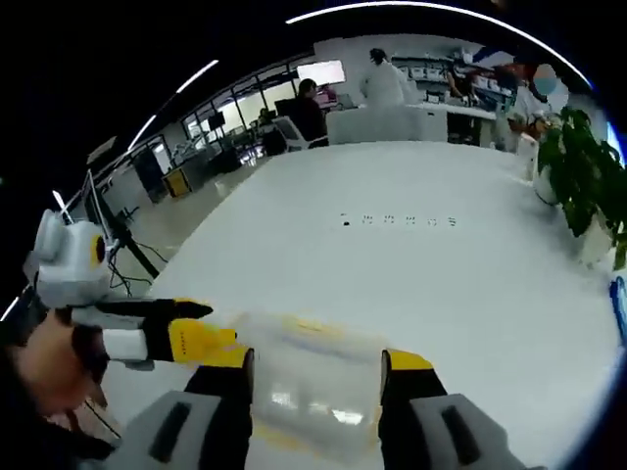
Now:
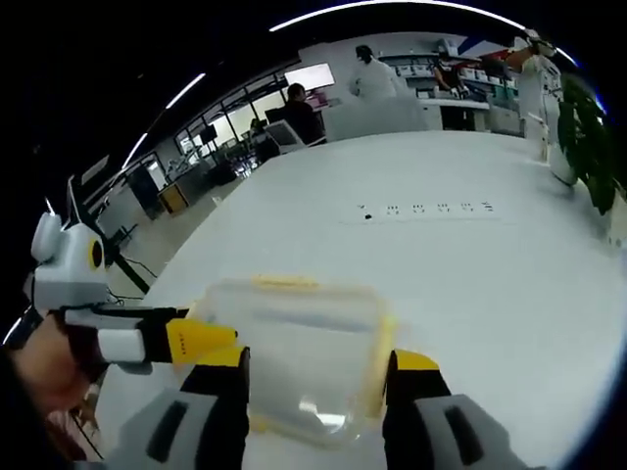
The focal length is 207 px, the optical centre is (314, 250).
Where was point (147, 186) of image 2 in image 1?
[152, 168]
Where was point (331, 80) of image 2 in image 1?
[342, 78]
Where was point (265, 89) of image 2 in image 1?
[278, 78]
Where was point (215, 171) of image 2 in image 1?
[220, 158]
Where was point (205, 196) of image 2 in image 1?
[209, 182]
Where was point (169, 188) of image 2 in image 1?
[174, 172]
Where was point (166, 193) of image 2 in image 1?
[170, 177]
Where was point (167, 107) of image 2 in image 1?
[177, 91]
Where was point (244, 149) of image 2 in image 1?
[251, 137]
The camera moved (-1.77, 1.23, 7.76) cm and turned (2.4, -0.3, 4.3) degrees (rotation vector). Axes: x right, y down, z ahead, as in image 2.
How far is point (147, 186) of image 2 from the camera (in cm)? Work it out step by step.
In image 1: (152, 168)
Lens distortion: too large to triangulate
Depth by eye ≈ 391.3 cm
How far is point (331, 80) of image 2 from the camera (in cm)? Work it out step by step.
In image 1: (342, 78)
Lens distortion: too large to triangulate
Depth by eye ≈ 189.1 cm
